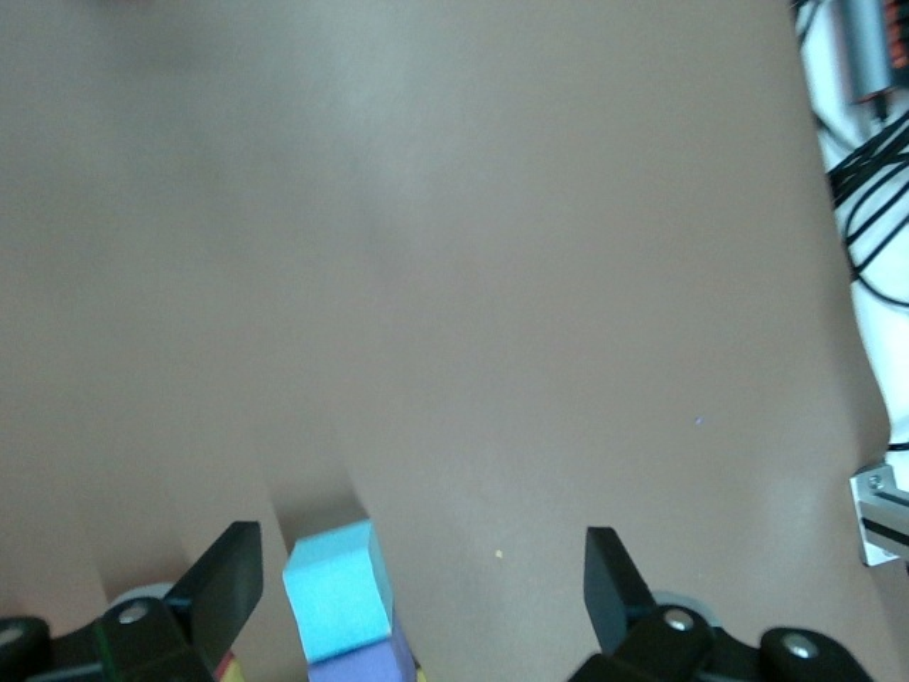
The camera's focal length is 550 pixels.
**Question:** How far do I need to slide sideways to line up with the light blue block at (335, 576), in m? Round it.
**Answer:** It comes to 0.07 m left.

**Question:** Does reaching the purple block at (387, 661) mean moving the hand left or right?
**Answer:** Left for the purple block at (387, 661).

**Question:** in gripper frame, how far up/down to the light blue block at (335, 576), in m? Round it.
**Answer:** Go 0.10 m down.

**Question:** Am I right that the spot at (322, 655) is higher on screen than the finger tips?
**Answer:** No.

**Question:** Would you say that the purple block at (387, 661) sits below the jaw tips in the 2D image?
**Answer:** Yes.

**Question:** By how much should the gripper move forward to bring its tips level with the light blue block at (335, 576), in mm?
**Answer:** Looks like 183 mm.

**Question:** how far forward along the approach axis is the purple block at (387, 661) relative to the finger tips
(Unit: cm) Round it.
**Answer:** 18 cm or so.

